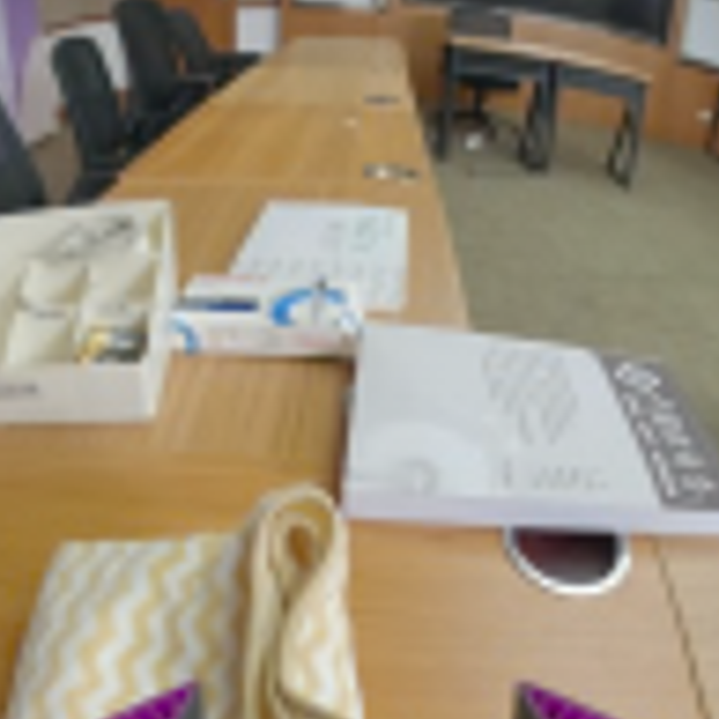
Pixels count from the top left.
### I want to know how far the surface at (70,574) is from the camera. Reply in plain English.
32 centimetres.

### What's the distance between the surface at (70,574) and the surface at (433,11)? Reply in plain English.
Around 549 centimetres.

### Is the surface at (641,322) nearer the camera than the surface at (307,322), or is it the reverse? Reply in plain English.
The surface at (307,322), it seems.

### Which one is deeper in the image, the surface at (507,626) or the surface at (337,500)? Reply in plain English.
Farther: the surface at (337,500)

